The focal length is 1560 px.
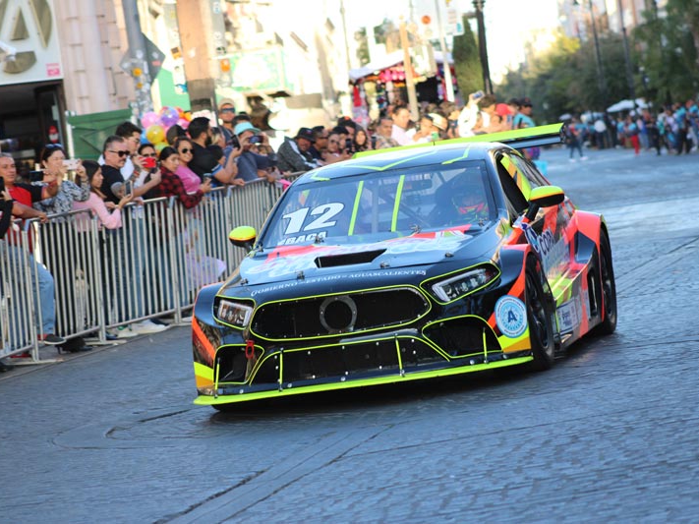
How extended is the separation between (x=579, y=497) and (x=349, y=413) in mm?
2913

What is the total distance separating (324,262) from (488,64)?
101 ft

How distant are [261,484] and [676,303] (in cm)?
580

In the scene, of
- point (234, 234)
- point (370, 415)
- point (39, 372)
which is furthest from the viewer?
point (39, 372)

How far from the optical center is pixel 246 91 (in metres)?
41.2

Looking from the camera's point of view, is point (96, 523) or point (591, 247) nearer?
point (96, 523)

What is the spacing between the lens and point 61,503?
6.92 meters

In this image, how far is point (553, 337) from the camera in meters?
9.24

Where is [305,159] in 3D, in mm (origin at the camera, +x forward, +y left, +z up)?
(21063, 599, 1383)

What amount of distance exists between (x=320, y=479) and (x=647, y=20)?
6391 cm

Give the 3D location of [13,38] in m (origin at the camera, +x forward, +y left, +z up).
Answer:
(27.65, 5.97, 3.96)

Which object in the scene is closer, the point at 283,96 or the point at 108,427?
the point at 108,427

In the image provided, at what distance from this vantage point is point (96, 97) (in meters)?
29.3

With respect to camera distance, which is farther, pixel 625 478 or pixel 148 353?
pixel 148 353

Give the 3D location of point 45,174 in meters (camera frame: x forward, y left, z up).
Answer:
(14.11, 2.75, 0.79)

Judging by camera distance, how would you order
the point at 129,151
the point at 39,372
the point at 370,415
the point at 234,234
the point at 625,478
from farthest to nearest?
the point at 129,151 > the point at 39,372 > the point at 234,234 > the point at 370,415 > the point at 625,478

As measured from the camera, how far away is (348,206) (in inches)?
391

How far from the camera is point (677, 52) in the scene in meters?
65.1

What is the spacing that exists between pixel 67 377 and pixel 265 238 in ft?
9.83

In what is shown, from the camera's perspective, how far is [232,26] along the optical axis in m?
51.1

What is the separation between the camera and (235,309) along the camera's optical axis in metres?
8.85

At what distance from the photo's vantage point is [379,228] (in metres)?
9.70

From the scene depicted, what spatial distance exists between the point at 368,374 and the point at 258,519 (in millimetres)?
2485
